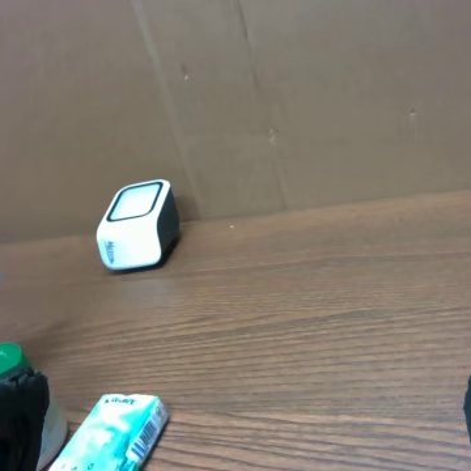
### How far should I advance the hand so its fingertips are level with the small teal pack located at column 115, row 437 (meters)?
Still 0.137 meters.

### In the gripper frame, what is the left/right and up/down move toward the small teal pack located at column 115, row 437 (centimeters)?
Move the gripper 10.5 centimeters to the left and 18.1 centimeters down.

